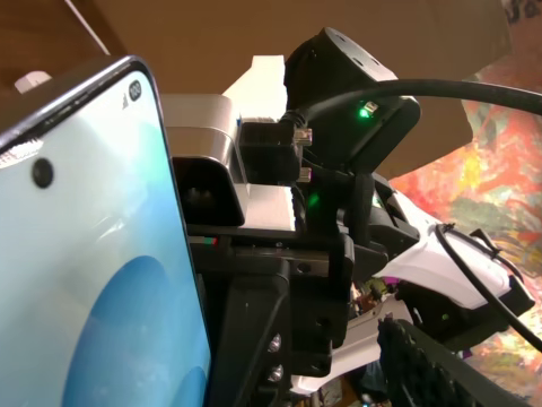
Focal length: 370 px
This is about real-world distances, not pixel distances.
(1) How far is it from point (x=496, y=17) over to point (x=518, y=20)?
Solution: 181.0 centimetres.
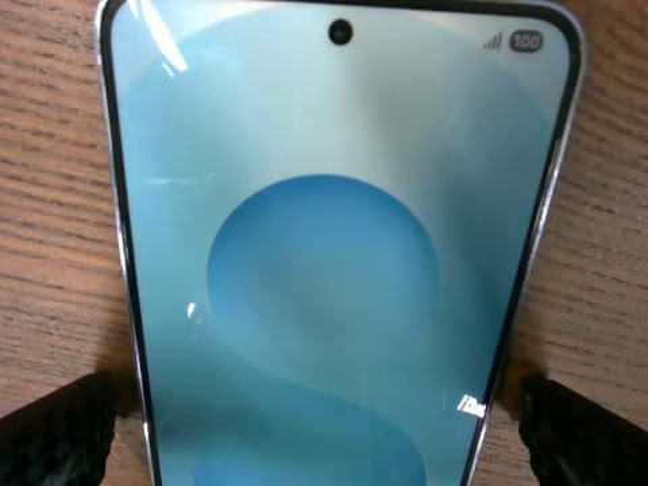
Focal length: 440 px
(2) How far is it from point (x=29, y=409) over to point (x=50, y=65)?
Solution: 5.8 centimetres.
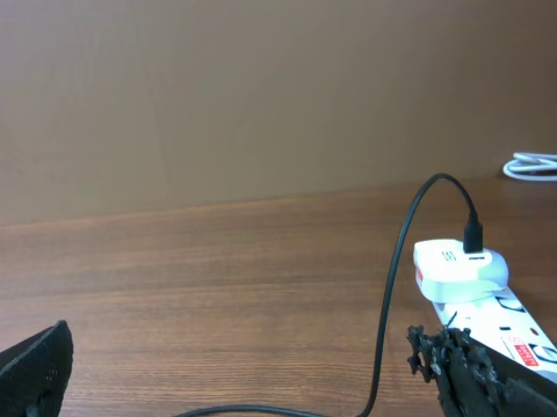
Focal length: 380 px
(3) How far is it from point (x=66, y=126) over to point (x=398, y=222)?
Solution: 53.7 centimetres.
